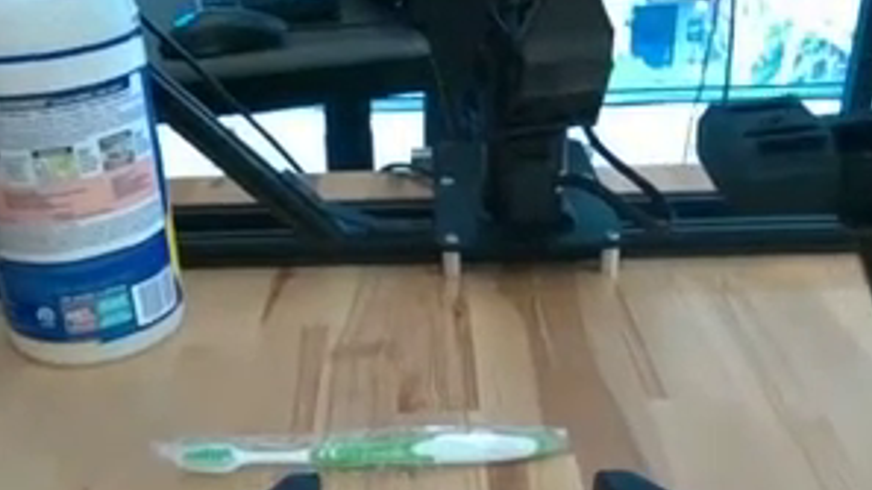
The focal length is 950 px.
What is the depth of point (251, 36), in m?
0.936
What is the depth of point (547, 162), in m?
0.636
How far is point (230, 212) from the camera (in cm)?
68.9
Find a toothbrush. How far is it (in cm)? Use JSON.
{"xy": [427, 447], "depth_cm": 46.8}
